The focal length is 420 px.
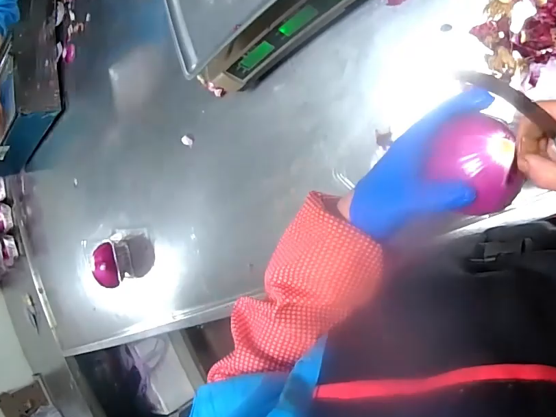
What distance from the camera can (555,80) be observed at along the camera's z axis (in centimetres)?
35.7

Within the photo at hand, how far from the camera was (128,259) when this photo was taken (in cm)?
91.1

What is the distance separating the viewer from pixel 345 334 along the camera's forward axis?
0.963 feet

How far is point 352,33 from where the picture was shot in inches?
20.78

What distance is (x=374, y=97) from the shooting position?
52.4 cm

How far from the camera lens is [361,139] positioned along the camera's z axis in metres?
0.55

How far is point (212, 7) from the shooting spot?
1.745 feet

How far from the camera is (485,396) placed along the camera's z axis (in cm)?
17.5

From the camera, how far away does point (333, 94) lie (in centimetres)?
56.1
